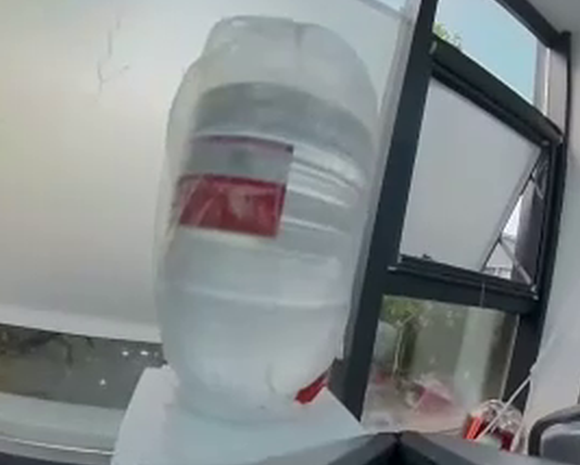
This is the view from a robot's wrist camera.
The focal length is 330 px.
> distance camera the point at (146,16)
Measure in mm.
850
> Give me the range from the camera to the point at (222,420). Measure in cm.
34.9
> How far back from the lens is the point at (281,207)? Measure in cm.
33.7
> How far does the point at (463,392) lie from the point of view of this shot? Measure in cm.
122.3
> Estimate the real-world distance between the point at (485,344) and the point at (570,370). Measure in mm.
401
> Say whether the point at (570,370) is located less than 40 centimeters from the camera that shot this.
No.
